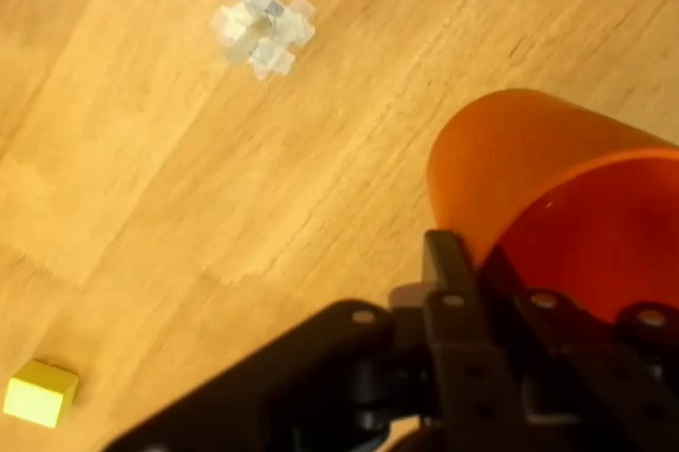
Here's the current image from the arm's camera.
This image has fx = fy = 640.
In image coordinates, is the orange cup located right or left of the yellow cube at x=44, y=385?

right

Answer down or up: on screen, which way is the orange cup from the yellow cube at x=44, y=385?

up

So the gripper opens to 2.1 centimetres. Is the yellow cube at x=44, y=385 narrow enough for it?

No.

